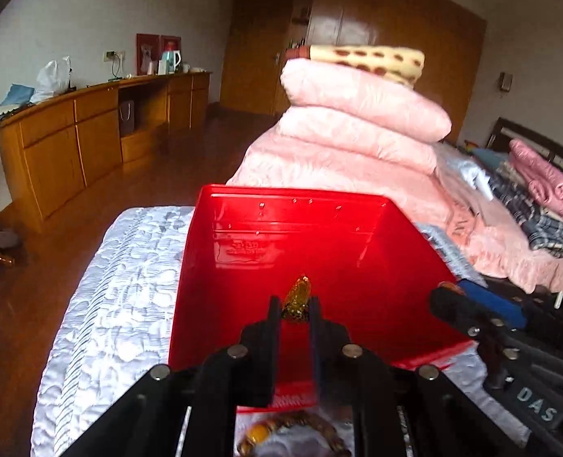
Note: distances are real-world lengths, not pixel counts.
The spot at pixel (115, 181) lies at a distance from the spot at pixel (256, 110) of about 2.714 m.
Between the spot at pixel (435, 236) and the spot at pixel (149, 225), the nearer to the camera turns out to be the spot at pixel (149, 225).
The camera depth at the spot at pixel (115, 181) is 1.415 m.
For the spot at pixel (452, 183) versus the spot at pixel (256, 110), closer to the camera is the spot at pixel (452, 183).
In camera coordinates, the spot at pixel (467, 271) has a depth of 0.315 m.
From where the picture was taken, the spot at pixel (296, 189) is about 0.300 m away.
distance from the spot at pixel (149, 225) to the spot at pixel (467, 271) is roughly 0.480 m
